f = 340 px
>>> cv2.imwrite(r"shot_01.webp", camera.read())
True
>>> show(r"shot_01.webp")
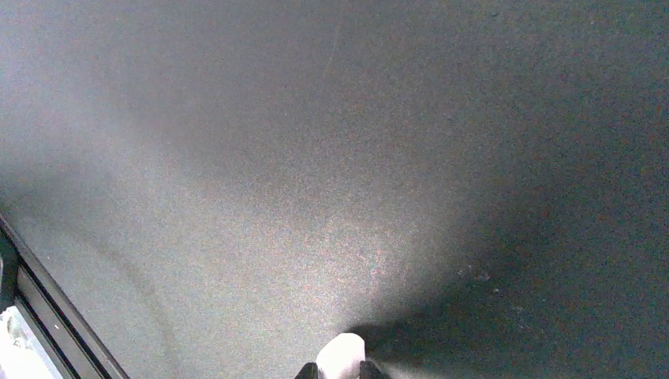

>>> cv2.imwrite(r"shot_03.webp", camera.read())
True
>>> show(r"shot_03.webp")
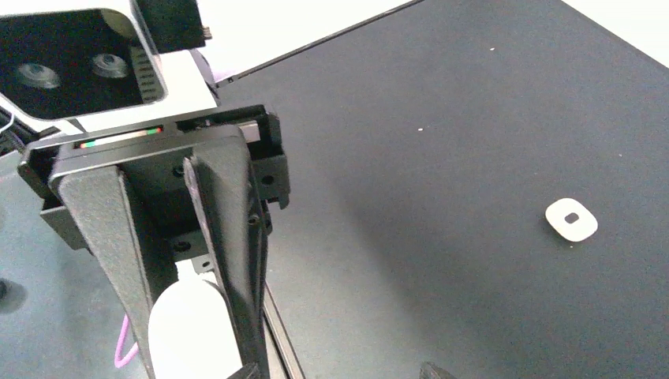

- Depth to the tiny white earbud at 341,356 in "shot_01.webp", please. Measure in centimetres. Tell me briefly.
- About 10.3 cm from the camera.
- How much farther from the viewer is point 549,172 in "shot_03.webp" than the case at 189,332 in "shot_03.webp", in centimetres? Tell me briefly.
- Point 549,172 in "shot_03.webp" is farther by 36.6 cm.
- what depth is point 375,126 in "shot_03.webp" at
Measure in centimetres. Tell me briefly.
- About 55.0 cm.
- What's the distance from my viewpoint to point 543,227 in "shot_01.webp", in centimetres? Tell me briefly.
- Estimated at 8.8 cm.
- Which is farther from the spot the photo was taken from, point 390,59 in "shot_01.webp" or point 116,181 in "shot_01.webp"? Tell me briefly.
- Looks like point 116,181 in "shot_01.webp".
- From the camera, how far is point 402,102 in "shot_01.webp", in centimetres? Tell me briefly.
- The depth is 10.3 cm.
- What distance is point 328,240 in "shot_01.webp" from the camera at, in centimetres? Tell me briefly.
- 12.0 cm from the camera.
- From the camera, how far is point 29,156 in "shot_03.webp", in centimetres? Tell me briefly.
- It's roughly 12.7 cm from the lens.
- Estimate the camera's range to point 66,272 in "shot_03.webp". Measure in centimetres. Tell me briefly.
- Its depth is about 48.0 cm.
